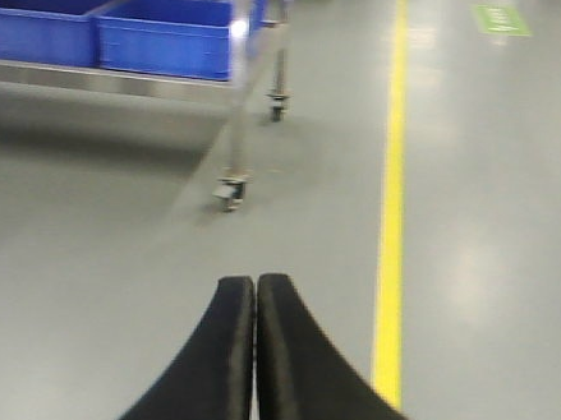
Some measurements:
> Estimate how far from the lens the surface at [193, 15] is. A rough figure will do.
Its depth is about 83in.
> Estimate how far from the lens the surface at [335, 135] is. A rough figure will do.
Its depth is about 98in.
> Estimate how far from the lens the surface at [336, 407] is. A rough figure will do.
Its depth is about 3in.
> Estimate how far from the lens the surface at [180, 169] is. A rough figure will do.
Its depth is about 87in.
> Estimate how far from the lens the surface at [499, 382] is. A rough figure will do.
Its depth is about 56in.
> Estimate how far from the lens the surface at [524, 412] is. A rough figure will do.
Its depth is about 53in.
